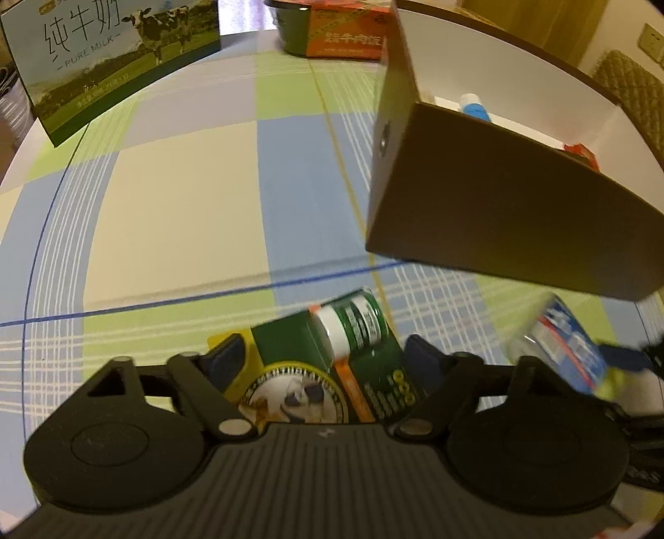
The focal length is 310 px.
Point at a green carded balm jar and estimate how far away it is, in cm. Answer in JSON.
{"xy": [351, 324], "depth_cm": 15.7}
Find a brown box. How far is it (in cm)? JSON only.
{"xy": [467, 193], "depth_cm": 14.1}
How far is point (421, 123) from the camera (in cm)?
11.2
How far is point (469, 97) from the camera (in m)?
0.281
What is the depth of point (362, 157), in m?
0.252
